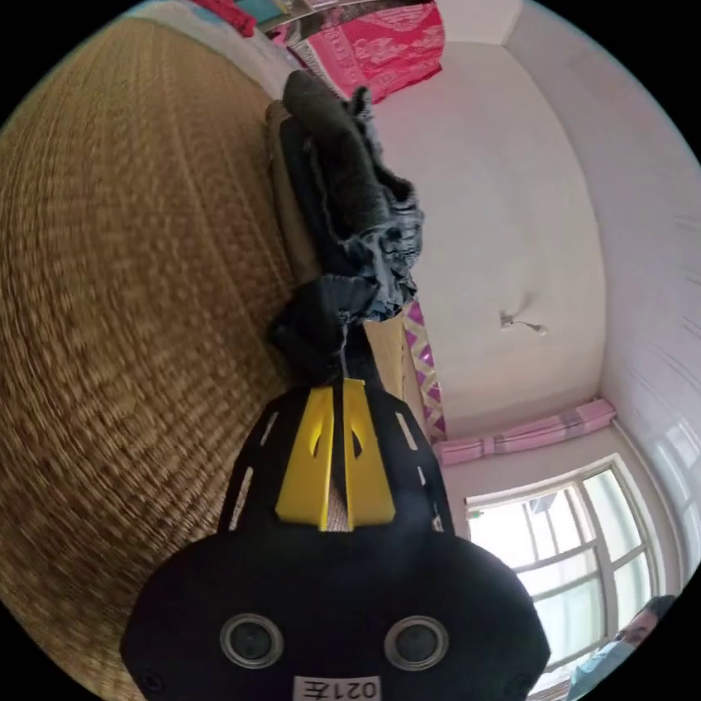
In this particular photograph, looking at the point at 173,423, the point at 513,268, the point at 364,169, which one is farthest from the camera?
the point at 513,268

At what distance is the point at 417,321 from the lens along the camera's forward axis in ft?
8.532

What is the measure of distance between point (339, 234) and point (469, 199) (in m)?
2.410

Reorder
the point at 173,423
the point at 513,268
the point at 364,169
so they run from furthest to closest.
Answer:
the point at 513,268 > the point at 364,169 > the point at 173,423

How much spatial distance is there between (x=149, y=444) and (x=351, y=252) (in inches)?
12.82

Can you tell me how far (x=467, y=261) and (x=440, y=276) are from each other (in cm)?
33.8

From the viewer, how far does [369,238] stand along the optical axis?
31.7 centimetres

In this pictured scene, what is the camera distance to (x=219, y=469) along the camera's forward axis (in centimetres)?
15.3

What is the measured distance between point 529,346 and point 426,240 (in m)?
1.769

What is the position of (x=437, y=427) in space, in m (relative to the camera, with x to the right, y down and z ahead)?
(1.273, 1.091, 3.131)

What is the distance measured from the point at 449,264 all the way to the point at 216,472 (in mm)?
2602

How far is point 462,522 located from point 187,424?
298.8cm

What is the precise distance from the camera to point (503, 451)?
253.4cm

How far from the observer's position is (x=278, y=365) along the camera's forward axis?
10.27 inches

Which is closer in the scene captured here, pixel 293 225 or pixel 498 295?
pixel 293 225

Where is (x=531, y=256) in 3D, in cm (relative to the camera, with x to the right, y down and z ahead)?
(194.0, -105.6, 198.6)

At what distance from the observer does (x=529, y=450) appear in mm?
2380

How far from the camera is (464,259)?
2.205 m

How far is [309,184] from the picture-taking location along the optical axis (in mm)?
308

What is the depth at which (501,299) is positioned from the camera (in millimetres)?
2285

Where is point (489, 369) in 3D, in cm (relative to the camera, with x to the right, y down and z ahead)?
(175.0, 19.7, 264.4)

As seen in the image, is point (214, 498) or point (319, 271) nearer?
point (214, 498)

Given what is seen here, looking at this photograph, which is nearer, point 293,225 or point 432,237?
point 293,225
